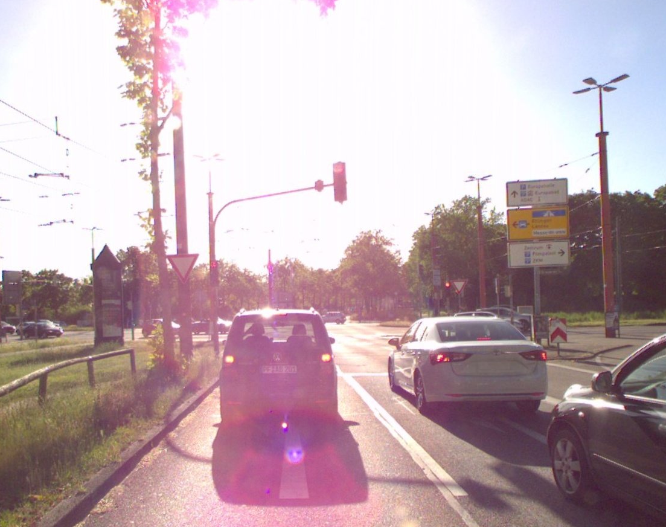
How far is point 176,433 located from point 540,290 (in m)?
75.2

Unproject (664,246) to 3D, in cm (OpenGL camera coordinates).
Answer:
(3256, 139, -6284)

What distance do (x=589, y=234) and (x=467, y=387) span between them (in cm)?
6345

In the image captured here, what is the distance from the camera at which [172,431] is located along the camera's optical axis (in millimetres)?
7309

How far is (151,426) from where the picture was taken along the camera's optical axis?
7.12 meters

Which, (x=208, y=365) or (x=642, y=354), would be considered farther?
(x=208, y=365)

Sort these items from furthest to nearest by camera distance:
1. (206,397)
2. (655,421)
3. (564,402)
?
(206,397), (564,402), (655,421)

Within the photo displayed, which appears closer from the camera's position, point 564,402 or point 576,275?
point 564,402

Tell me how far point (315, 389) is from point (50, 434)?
11.5 feet

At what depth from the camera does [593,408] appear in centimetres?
456

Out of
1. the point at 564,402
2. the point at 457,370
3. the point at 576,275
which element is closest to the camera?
the point at 564,402

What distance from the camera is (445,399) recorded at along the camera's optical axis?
8403mm

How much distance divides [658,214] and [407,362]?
62.5 metres

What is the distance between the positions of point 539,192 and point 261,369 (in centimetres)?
1802

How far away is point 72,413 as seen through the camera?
7207 mm

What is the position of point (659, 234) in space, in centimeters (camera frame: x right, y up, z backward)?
(3270, 268, -6419)

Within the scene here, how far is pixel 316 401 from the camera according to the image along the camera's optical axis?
7.96 metres

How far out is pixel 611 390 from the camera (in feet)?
14.6

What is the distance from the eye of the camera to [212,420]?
8.20m

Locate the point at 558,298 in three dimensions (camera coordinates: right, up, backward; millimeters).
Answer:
(26105, -4321, -72574)

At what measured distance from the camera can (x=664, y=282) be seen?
2663 inches

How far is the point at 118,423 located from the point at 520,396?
547cm

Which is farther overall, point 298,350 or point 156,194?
point 156,194
